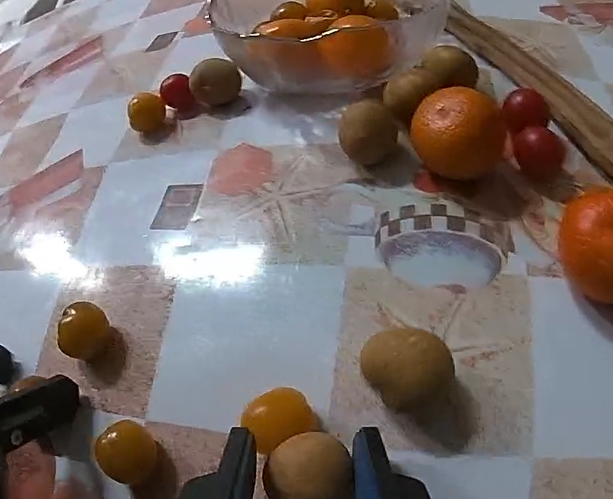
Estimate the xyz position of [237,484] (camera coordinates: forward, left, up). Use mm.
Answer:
(85, 15, -50)

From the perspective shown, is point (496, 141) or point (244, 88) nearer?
point (496, 141)

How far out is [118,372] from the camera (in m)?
0.16

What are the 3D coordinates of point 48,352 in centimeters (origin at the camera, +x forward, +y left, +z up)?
(17.0, 11.4, -4.1)

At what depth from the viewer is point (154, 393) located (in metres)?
0.15

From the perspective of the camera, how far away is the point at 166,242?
18.6 cm

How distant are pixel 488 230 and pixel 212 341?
110 millimetres

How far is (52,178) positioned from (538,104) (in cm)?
25.8

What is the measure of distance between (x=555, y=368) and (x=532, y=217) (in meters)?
0.06

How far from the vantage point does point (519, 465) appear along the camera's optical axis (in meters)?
0.11

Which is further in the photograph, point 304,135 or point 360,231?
point 304,135

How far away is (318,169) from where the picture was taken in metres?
0.19

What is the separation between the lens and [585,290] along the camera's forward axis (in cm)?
12.8

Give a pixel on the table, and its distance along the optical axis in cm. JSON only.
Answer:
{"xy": [241, 264], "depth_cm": 17.2}

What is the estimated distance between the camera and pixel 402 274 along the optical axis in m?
0.16

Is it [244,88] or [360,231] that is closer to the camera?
[360,231]

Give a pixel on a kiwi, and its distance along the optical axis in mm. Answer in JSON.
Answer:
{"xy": [307, 472], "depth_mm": 107}

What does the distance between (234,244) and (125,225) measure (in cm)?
6.0

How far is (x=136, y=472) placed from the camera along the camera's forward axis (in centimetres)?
12.3
